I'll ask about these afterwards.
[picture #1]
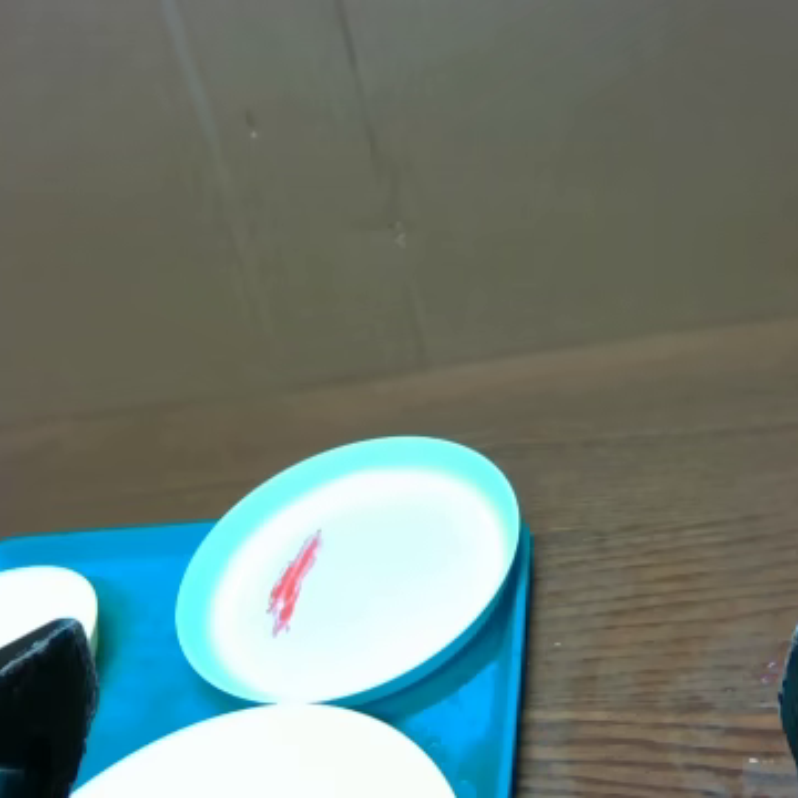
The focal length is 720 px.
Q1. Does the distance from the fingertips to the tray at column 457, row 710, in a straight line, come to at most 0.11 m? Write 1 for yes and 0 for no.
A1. 0

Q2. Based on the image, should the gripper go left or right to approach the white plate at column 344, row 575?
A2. left

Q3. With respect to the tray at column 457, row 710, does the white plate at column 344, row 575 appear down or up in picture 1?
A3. up

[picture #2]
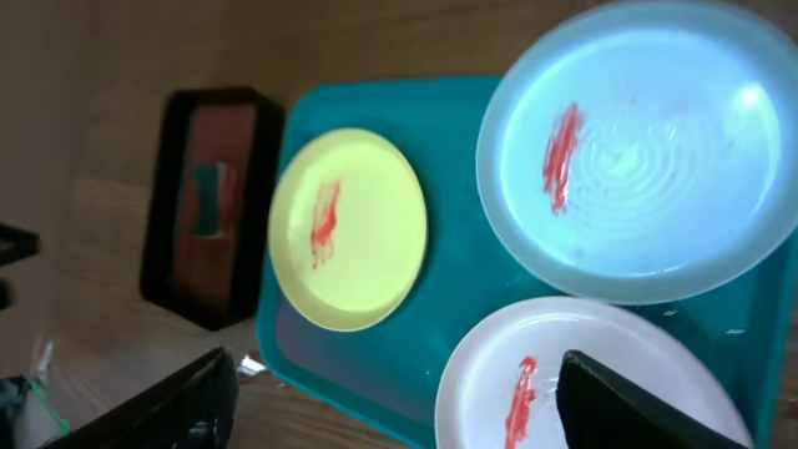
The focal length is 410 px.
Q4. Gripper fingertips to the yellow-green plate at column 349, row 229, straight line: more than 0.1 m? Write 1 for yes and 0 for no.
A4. 1

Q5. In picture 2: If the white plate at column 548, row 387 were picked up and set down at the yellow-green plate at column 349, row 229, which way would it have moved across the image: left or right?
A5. left

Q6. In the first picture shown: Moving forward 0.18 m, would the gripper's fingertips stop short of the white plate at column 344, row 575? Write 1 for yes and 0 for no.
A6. 1

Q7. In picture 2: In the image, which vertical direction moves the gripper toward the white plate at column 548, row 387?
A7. down

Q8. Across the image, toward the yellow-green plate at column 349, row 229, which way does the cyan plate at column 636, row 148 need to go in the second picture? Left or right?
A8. left

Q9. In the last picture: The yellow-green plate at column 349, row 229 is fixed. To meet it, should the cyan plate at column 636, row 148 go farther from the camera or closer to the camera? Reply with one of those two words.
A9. farther

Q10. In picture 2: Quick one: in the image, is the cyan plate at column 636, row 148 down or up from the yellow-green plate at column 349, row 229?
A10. up

